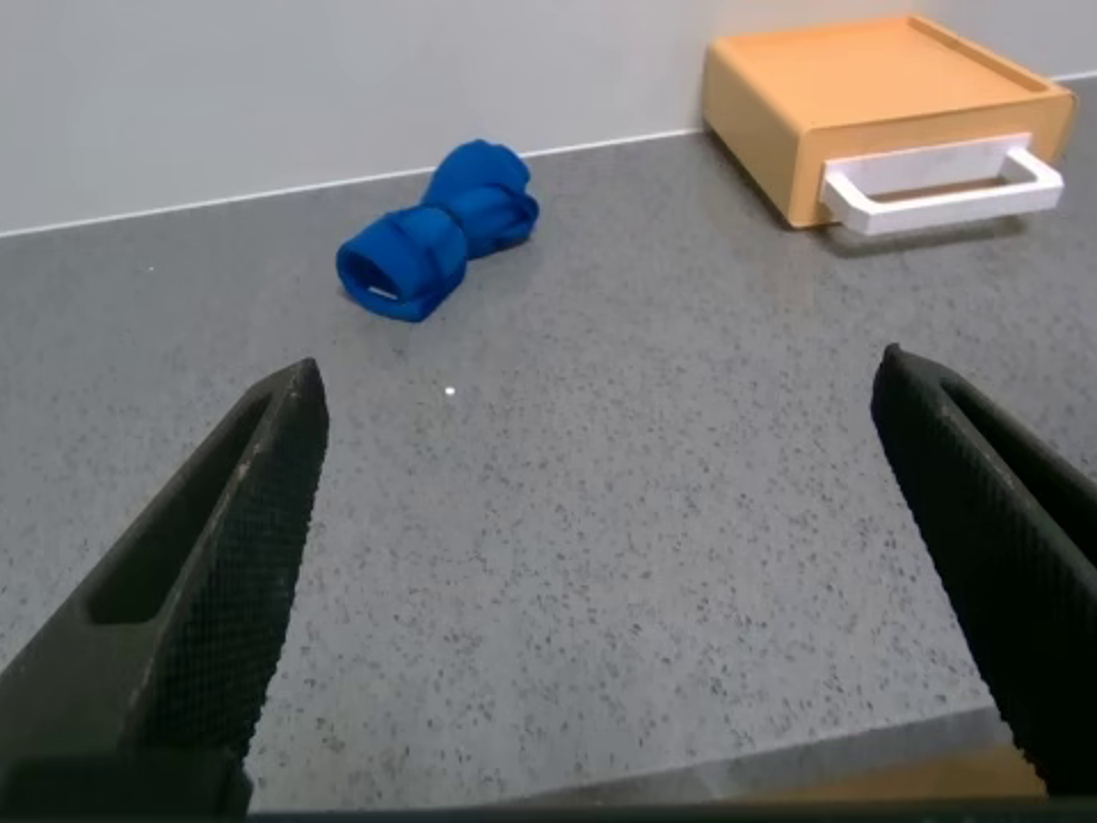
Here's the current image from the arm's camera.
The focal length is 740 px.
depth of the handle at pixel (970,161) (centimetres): 51.7
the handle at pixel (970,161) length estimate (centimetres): 15.5
